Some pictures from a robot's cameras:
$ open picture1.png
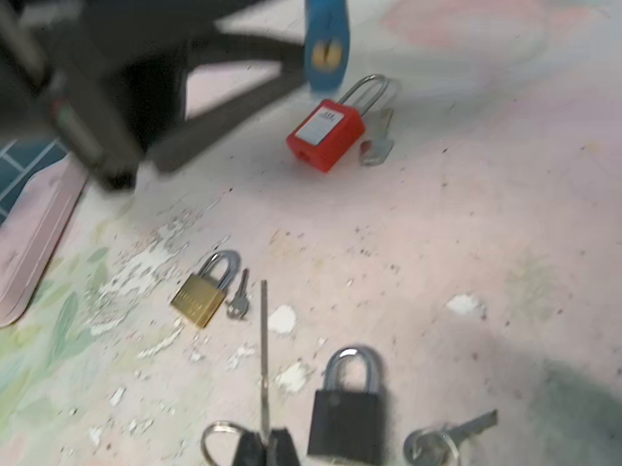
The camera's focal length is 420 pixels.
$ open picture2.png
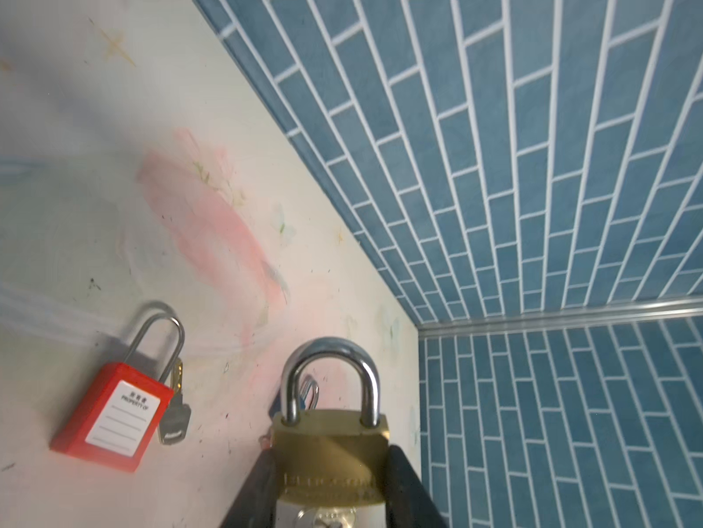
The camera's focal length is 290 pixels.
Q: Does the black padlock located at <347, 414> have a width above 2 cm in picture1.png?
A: yes
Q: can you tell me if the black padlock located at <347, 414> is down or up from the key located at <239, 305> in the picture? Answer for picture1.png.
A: down
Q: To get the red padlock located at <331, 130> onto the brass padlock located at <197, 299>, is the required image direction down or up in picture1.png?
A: down
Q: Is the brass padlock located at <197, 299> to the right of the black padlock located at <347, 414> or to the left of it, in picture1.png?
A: left
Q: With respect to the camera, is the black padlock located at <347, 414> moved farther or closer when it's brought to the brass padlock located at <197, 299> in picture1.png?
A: farther
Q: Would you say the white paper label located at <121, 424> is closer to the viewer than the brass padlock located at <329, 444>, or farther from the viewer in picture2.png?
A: farther
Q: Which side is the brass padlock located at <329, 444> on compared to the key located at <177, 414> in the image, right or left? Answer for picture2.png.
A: right
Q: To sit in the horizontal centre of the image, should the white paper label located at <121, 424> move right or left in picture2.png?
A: right
